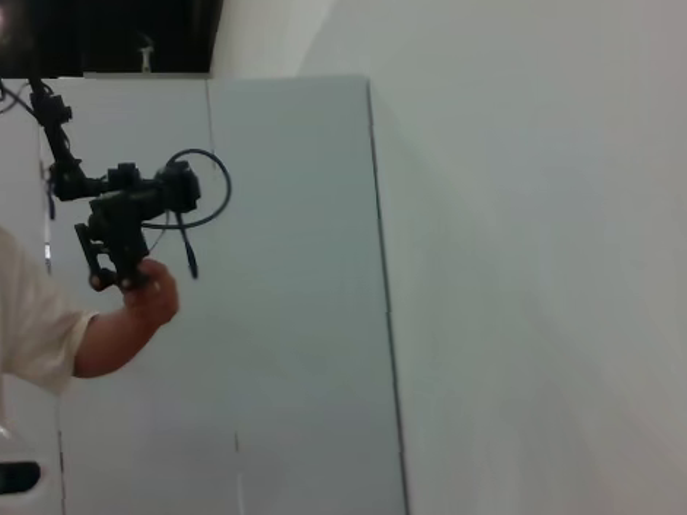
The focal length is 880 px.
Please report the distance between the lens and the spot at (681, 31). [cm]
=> 91.8
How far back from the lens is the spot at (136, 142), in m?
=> 1.588
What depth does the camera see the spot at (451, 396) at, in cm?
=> 143.8
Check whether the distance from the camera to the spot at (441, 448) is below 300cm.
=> yes
